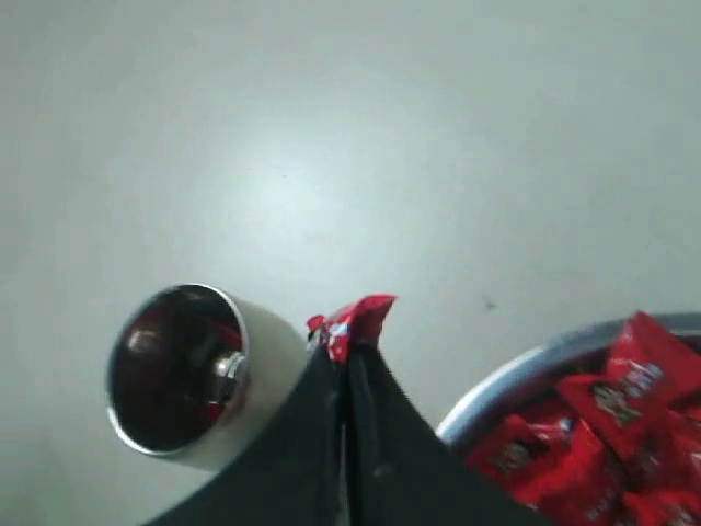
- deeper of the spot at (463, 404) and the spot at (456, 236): spot at (456, 236)
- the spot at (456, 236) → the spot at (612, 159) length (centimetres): 8
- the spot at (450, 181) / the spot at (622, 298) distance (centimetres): 10
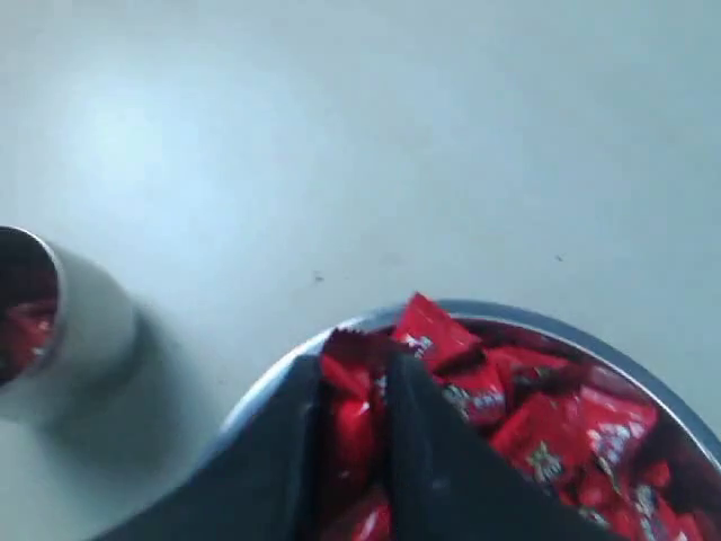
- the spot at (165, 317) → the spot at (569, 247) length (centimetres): 21
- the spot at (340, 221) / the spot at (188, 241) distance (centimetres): 8
